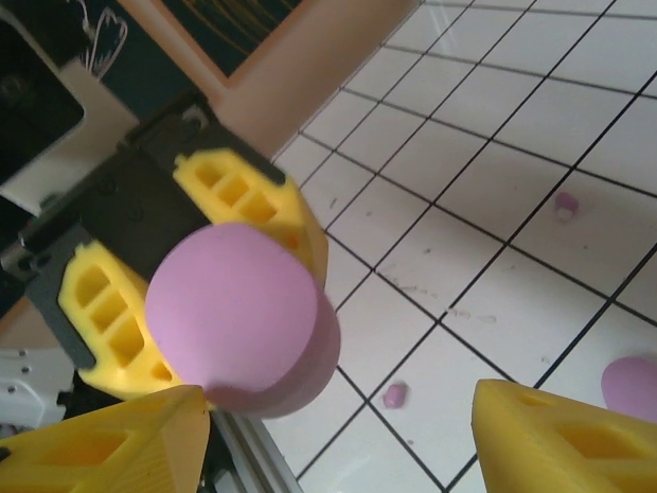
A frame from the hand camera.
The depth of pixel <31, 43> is 10.9 centimeters.
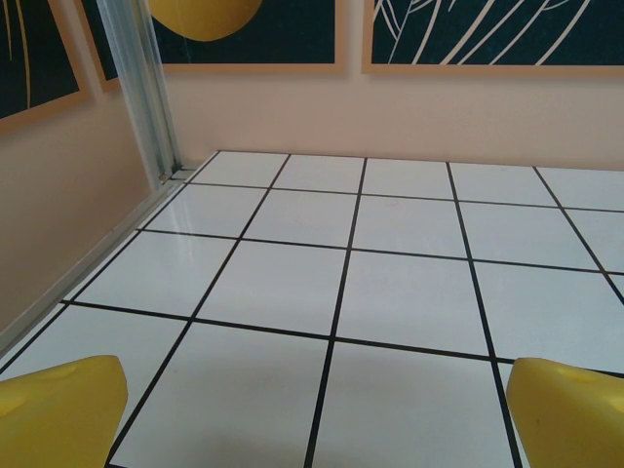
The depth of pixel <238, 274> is 31.1 centimeters.
